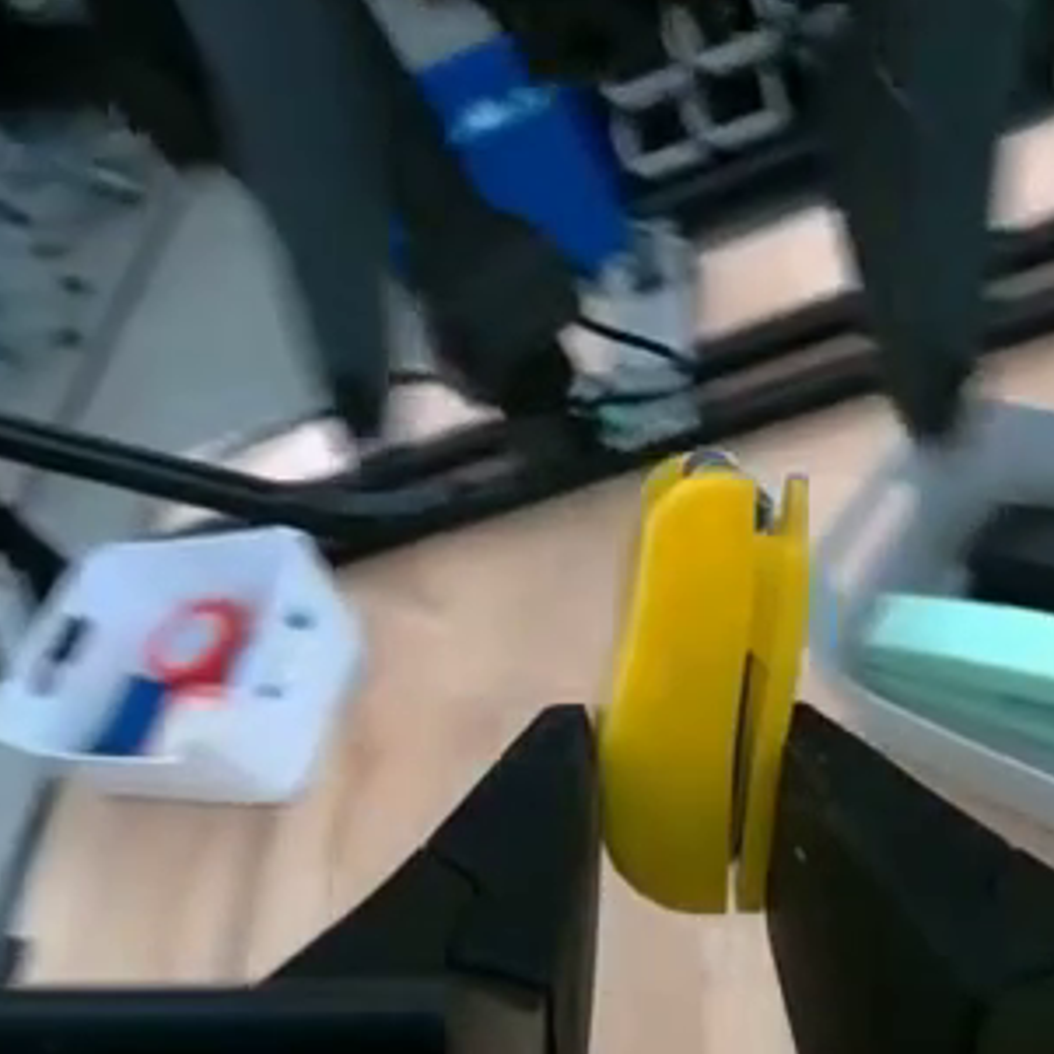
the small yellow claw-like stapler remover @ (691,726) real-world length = 3.6 centimeters
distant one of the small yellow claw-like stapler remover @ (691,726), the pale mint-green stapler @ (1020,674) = the pale mint-green stapler
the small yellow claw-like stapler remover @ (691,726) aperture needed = 1.5 centimeters
